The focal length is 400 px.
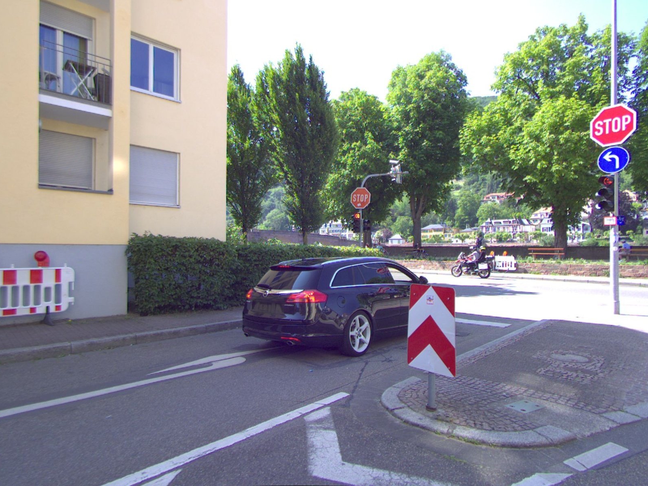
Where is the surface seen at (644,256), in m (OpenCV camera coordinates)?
(20.82, 0.86, 27.12)

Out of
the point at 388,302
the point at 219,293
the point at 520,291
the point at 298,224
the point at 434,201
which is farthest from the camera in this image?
the point at 434,201

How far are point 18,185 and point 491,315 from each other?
1038cm

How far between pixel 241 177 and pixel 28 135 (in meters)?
14.8

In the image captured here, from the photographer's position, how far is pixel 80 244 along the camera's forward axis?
7946 mm

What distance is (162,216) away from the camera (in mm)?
10465

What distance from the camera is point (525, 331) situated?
24.1 feet

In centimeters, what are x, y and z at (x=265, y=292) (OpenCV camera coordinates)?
(-86, 69, 574)

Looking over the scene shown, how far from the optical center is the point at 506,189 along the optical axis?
105 feet

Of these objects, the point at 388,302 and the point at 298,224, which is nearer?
the point at 388,302

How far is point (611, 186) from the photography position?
2449 centimetres

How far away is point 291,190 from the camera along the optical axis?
18827 mm

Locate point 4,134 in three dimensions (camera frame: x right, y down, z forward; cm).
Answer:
(-588, -192, 705)

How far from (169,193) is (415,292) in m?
8.79

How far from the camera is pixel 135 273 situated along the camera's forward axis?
27.5ft

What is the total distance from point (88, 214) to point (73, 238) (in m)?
0.56

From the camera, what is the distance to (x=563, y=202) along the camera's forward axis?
27400 millimetres

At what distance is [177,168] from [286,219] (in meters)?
8.41

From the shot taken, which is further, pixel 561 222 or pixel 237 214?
pixel 561 222

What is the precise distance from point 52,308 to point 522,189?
31852mm

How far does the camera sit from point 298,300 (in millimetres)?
5502

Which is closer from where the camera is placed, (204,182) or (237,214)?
(204,182)

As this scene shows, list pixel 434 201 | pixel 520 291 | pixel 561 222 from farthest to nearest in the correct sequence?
pixel 434 201, pixel 561 222, pixel 520 291
